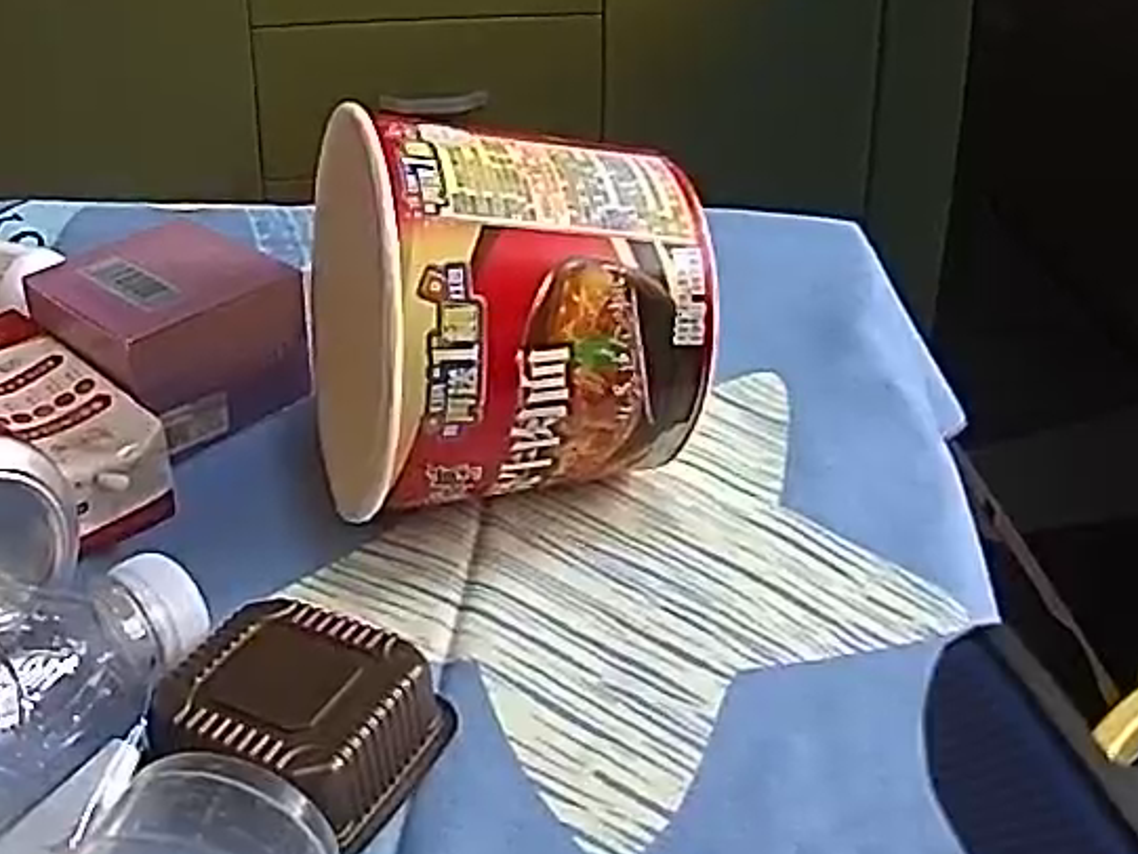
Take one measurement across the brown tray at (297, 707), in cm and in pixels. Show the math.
Physical span ~ 6.9 cm
Opposite edges: (186, 657), (427, 772)
Span in pixels = sqrt((427 - 186)**2 + (772 - 657)**2) = 267 px
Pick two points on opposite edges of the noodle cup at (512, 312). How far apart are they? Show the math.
Physical span ~ 10.9 cm
Opposite edges: (512, 135), (512, 497)
Span in pixels = 497 - 135 = 362 px
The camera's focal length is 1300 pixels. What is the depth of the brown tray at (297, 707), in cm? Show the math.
Depth = focal length * physical span / span in pixels = 1300 * 6.9 / 267 = 33.6 cm
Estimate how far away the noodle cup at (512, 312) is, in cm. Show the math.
Depth = focal length * physical span / span in pixels = 1300 * 10.9 / 362 = 39.1 cm
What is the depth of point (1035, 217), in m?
1.277
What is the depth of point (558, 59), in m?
1.697
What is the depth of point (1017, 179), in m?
1.311
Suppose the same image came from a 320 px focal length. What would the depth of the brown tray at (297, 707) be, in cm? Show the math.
Depth = focal length * physical span / span in pixels = 320 * 6.9 / 267 = 8.3 cm
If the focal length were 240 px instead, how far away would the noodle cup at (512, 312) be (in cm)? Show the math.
Depth = focal length * physical span / span in pixels = 240 * 10.9 / 362 = 7.2 cm
